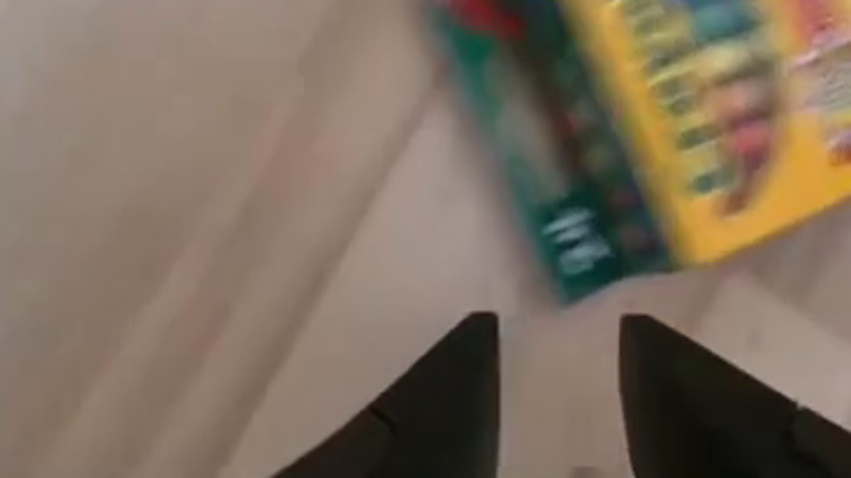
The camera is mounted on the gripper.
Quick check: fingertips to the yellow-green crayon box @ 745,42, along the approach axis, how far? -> around 4.6 cm
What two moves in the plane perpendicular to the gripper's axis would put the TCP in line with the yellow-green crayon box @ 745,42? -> 3.6 cm right, 3.9 cm up
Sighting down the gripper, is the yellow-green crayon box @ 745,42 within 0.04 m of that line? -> no
